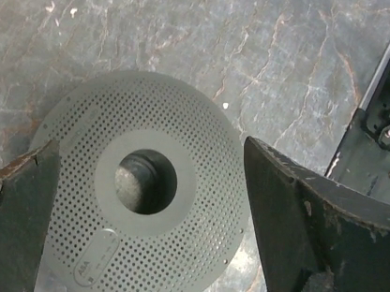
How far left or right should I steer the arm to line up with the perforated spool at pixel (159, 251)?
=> 6 millimeters to the right
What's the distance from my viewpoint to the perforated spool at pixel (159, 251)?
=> 296 millimeters
